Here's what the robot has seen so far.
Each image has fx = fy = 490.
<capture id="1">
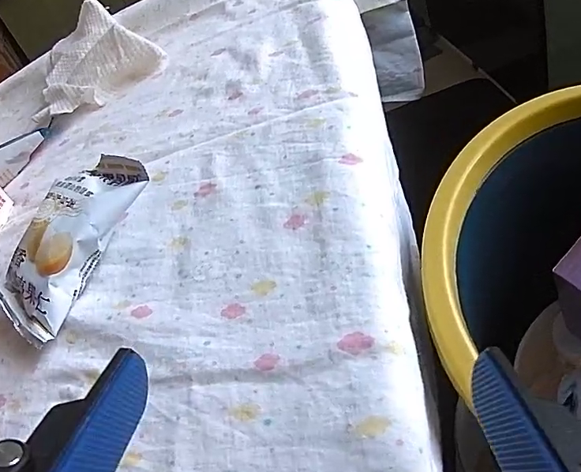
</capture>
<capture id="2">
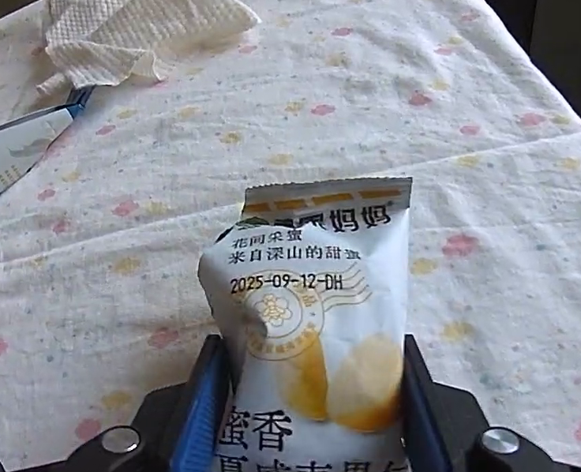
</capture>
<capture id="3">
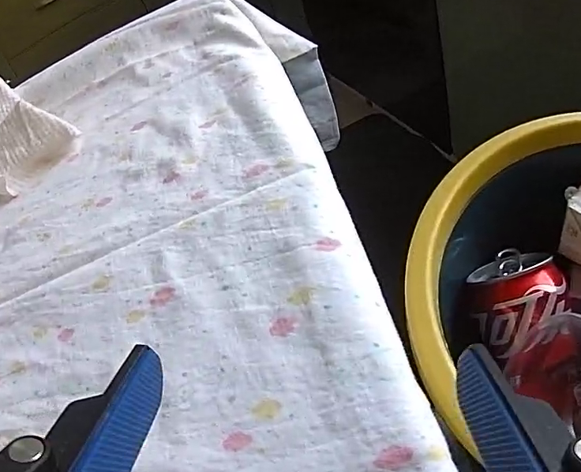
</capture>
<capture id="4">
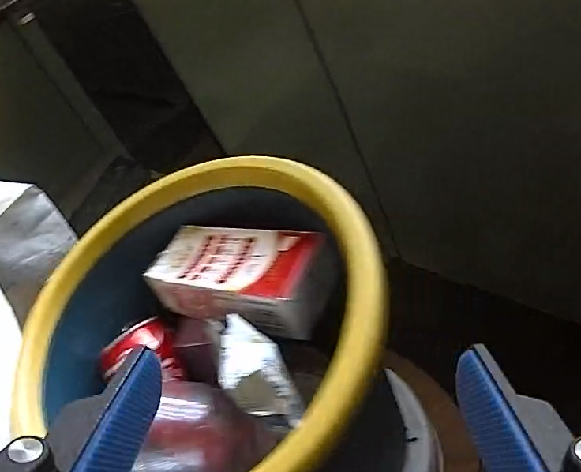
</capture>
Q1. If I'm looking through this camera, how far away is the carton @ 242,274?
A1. 0.275 metres

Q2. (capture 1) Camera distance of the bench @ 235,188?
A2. 0.218 metres

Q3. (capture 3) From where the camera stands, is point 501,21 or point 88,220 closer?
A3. point 88,220

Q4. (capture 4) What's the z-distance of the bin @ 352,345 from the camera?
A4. 0.190 metres

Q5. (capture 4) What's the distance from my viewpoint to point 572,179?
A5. 0.483 metres

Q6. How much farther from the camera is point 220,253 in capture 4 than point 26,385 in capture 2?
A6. 0.160 metres

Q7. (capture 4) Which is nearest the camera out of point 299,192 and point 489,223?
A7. point 299,192

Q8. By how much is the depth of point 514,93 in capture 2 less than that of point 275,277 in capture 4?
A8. 0.074 metres

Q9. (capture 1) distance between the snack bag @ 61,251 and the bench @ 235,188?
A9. 0.084 metres

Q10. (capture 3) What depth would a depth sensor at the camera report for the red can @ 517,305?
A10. 0.233 metres

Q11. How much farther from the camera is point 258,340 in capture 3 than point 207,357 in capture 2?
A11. 0.057 metres

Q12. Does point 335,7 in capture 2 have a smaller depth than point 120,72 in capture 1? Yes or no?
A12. yes

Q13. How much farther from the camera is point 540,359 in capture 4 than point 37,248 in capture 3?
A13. 0.477 metres

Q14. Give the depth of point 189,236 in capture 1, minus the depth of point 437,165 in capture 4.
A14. -0.420 metres

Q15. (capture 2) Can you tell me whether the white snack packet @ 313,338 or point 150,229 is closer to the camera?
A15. the white snack packet @ 313,338

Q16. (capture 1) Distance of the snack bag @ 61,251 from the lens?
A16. 0.197 metres

